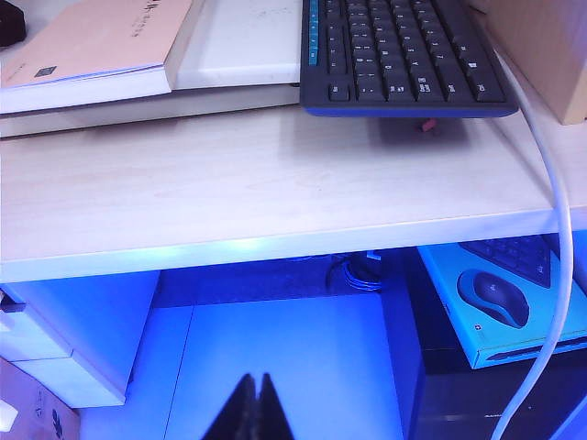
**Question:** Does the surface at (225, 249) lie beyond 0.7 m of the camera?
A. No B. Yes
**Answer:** A.

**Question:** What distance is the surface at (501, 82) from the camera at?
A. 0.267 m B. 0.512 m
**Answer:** A.

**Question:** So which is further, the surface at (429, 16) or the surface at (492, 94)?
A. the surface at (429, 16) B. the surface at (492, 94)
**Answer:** A.

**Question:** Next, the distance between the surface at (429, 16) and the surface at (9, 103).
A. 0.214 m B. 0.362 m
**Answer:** B.

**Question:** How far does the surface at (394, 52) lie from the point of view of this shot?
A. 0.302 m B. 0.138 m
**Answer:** A.

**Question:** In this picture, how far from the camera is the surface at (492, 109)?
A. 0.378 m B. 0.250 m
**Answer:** B.

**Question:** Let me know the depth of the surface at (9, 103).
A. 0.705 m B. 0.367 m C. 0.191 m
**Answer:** B.

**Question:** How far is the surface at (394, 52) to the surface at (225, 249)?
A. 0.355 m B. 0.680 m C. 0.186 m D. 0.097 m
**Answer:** C.

